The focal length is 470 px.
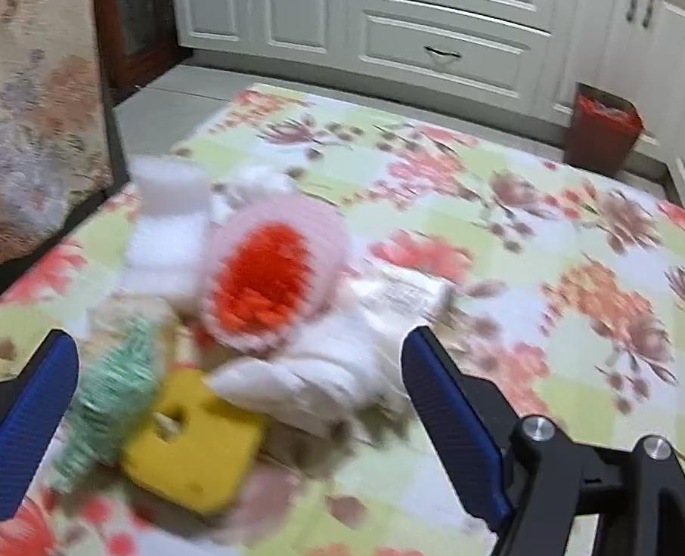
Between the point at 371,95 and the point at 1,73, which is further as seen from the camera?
the point at 371,95

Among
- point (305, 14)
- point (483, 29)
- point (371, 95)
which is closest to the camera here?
point (483, 29)

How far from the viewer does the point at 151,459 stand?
0.19m

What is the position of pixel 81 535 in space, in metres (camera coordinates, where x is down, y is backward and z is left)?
(0.139, -0.185, 0.122)

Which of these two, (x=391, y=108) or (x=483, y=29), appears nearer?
(x=483, y=29)

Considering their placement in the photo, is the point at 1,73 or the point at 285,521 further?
the point at 1,73

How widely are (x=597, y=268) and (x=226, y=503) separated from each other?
31.4cm

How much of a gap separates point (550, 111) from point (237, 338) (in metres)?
1.63

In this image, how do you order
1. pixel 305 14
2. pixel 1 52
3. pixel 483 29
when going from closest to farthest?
1. pixel 1 52
2. pixel 483 29
3. pixel 305 14

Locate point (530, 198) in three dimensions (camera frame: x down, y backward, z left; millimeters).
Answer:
(-64, -390, -171)

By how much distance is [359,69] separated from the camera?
1.64 m

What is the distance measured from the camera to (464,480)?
0.09m

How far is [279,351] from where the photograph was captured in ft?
0.72

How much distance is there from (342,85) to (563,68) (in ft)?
2.85

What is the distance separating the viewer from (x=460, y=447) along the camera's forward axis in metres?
0.09

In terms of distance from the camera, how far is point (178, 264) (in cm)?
27.5

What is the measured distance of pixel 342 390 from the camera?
20.5 centimetres

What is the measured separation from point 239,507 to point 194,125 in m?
1.57

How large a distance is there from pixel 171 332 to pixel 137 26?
80.40 inches

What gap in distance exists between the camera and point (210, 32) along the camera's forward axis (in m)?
1.71

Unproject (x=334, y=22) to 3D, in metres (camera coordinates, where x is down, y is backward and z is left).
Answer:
(-0.927, -1.530, -0.005)

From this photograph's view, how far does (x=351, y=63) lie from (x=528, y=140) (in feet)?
2.41

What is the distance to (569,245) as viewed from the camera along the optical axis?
354 millimetres
